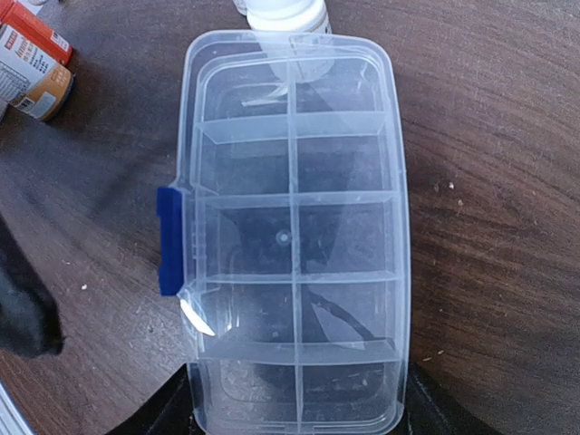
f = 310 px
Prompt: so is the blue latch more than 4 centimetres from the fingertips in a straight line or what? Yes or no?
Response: Yes

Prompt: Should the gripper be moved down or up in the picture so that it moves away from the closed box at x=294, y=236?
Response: down

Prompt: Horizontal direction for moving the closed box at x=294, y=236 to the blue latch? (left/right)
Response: left

